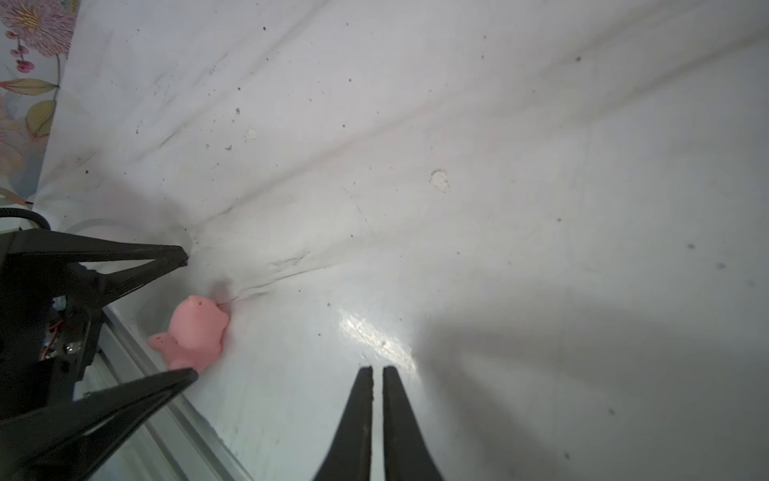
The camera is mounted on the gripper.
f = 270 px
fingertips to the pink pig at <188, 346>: 12.9 centimetres
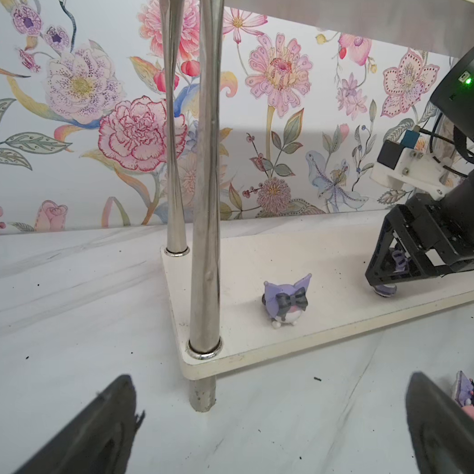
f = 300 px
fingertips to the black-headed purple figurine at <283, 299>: 17.7 centimetres
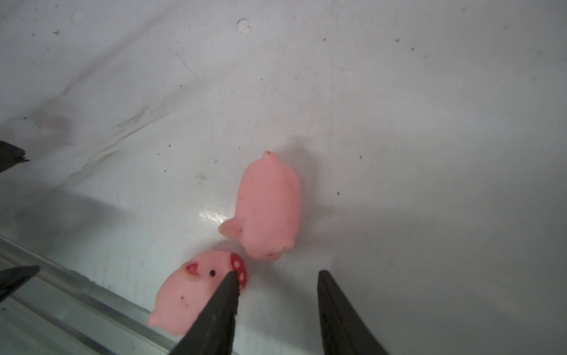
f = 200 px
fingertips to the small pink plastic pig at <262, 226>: 3.0 centimetres
